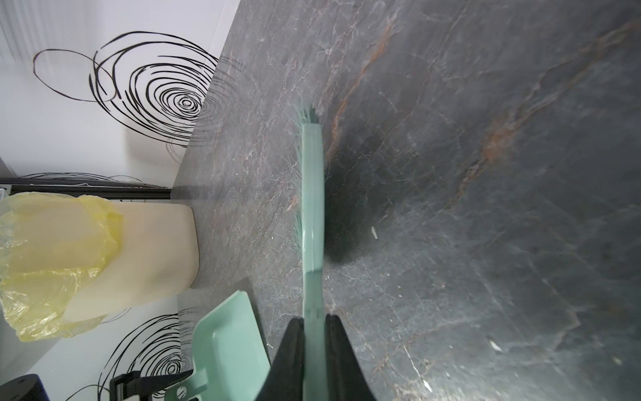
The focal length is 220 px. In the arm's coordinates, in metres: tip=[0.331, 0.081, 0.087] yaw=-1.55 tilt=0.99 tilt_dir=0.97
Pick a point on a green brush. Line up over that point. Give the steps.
Green brush: at (314, 368)
Spot straight below the gripper: (405, 286)
Offset right in the picture ≈ 0.017 m (measured in the arm's xy plane; from this camera angle, the point appears left of the landing spot)
Offset up in the picture ≈ -0.002 m
Picture right, in the arm's axes = (cos(yaw), sin(yaw)) = (cos(-1.55), sin(-1.55)) = (0.021, -1.000)
Picture up, in the arm's axes = (-sin(yaw), cos(yaw)) = (1.000, 0.021)
Move = offset right * picture right + offset up * picture up = 0.017 * (0.021, -1.000) + (-0.002) * (1.000, 0.021) = (-0.002, -0.017) m
Goal = tip + move = (0.331, 0.081) + (-0.002, -0.017) = (0.329, 0.064) m
Length of the move = sqrt((-0.002)^2 + (-0.017)^2) = 0.017 m
Lined up before moving (within 0.02 m)? 0.017 < 0.02, so yes
